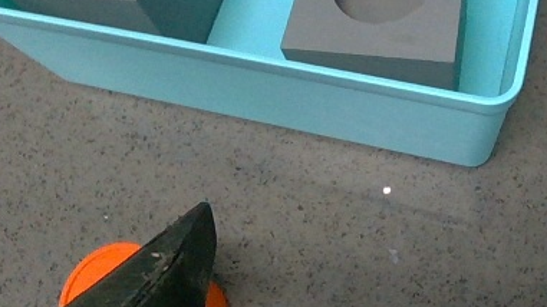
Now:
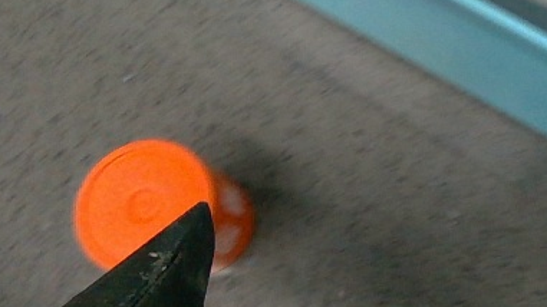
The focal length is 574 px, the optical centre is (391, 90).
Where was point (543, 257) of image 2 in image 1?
[478, 266]
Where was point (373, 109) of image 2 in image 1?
[308, 185]
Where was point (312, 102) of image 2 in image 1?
[257, 194]
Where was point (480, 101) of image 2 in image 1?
[394, 152]
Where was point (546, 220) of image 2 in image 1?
[473, 234]
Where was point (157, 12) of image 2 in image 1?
[121, 158]
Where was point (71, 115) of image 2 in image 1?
[65, 260]
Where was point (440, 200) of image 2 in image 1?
[379, 243]
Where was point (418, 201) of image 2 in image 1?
[361, 249]
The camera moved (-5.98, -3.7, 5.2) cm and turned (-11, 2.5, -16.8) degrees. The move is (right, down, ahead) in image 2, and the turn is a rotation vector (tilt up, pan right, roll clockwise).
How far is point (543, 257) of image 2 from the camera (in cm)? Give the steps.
Same point in image 1: (478, 266)
Lens distortion: small
Corrected for the turn = (478, 266) rotated by (11, -2.5, 16.8) degrees = (413, 165)
Parallax in x = 413 - 543 = -130 px
Pixels from centre = 413 - 391 = 22 px
Depth = (focal length * move right - pixels from centre * move ahead) / parallax = (574 * (-5.98) - 22 * 5.2) / (-130) = (-3432.52 - 114.4) / (-130) = -3546.92 / (-130) = 27.3 cm
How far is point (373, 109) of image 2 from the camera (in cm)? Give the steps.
Same point in image 1: (308, 185)
Lens distortion: small
Corrected for the turn = (308, 185) rotated by (11, -2.5, 16.8) degrees = (275, 44)
Parallax in x = 275 - 373 = -98 px
Pixels from centre = 275 - 391 = -116 px
Depth = (focal length * move right - pixels from centre * move ahead) / parallax = (574 * (-5.98) - (-116) * 5.2) / (-98) = (-3432.52 - (-603.2)) / (-98) = -2829.32 / (-98) = 28.9 cm
